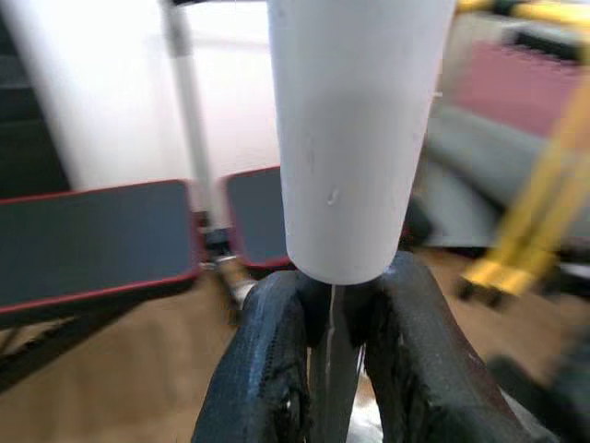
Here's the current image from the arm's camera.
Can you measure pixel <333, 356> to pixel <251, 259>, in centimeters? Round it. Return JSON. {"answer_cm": 59}
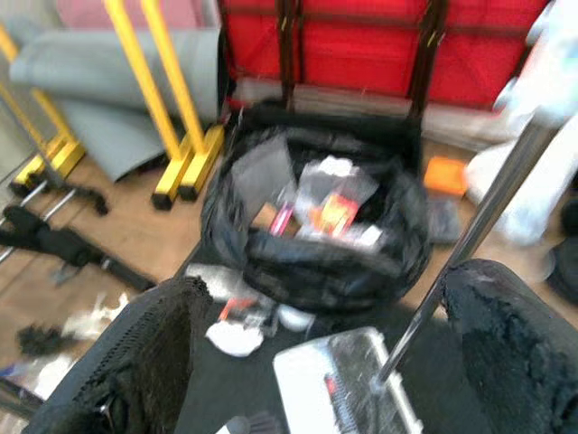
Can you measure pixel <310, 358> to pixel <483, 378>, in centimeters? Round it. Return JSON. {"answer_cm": 77}
